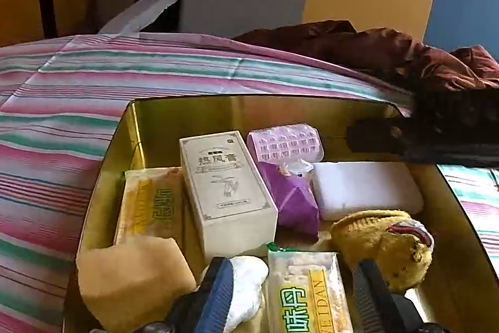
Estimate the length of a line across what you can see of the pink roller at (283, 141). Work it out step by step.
Real size ≈ 3.7 cm
Edge pixels: (282, 125), (286, 163)
Size in the image = √((286 - 282)² + (163 - 125)²) = 38 px
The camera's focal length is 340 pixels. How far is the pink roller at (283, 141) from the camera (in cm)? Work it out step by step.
Distance from the camera = focal length · real size / size in the image = 340 · 3.7 / 38 = 33.1 cm
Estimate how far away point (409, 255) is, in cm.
21.1
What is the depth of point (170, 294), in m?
0.17
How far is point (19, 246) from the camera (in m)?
0.22
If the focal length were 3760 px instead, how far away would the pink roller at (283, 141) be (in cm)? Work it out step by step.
Distance from the camera = focal length · real size / size in the image = 3760 · 3.7 / 38 = 366.1 cm
